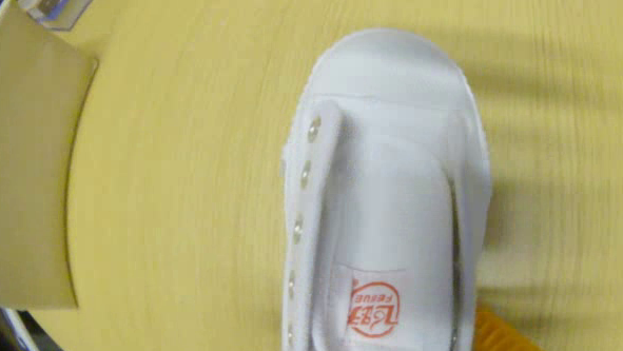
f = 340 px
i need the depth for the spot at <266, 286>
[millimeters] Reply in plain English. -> The distance from the camera to the spot at <266, 286> is 172mm.
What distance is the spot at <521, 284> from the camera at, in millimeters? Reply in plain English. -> The distance from the camera to the spot at <521, 284> is 126mm.
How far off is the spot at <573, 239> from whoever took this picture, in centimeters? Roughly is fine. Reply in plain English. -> The range from the camera to the spot at <573, 239> is 12cm.
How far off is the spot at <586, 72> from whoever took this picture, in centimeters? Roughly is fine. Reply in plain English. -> Seen from the camera, the spot at <586, 72> lies at a depth of 13cm.
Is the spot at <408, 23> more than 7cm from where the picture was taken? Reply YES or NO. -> YES
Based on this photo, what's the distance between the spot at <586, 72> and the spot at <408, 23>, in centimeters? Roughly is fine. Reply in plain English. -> distance from the spot at <586, 72> to the spot at <408, 23> is roughly 11cm
